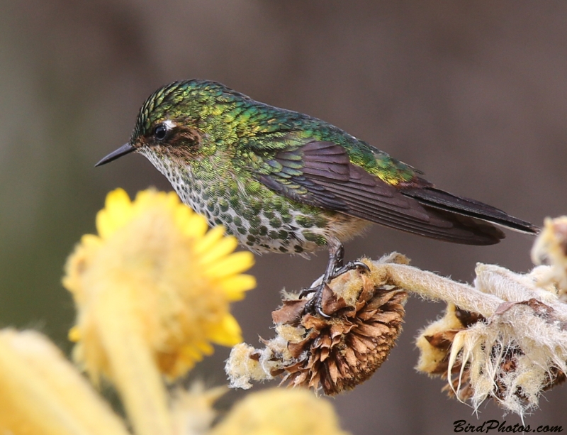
Is the hummingbird nearer to the point the photo was taken from than the surface at 179,340?
=> No
I'd like the distance from the camera to the surface at 159,270.
=> About 0.140 m
Checking: how far is the surface at 216,270 from my camera right now?
=> About 0.141 m
The surface at 153,111 is less than 0.7 m from camera, true?
=> Yes
Measure how far the surface at 153,111 and the hummingbird at 294,179 are from each other.
=> About 0.041 m
